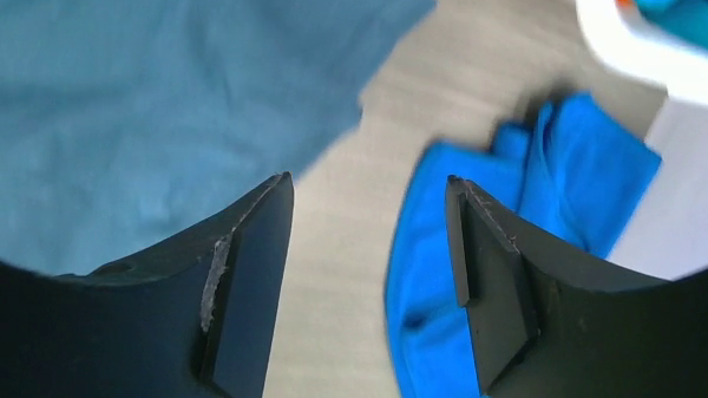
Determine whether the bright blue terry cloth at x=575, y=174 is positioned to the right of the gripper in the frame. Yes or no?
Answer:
Yes
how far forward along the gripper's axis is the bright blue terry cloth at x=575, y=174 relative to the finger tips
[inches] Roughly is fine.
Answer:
Roughly 4 inches
